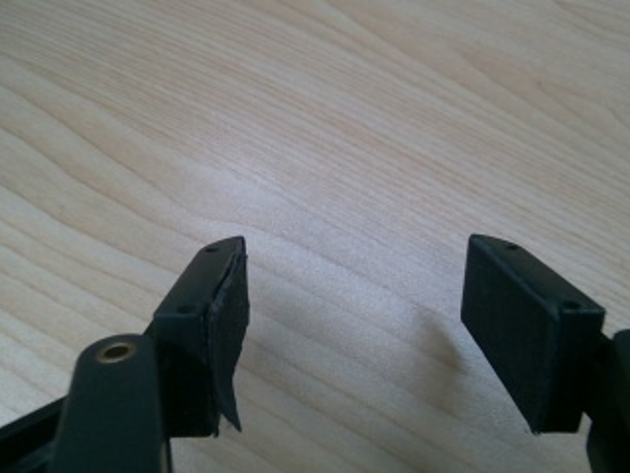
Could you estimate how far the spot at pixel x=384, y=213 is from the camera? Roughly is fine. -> 133 mm
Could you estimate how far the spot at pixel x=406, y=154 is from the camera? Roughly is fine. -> 144 mm
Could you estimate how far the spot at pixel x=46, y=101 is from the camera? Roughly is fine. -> 153 mm
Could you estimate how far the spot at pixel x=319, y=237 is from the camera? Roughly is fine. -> 128 mm
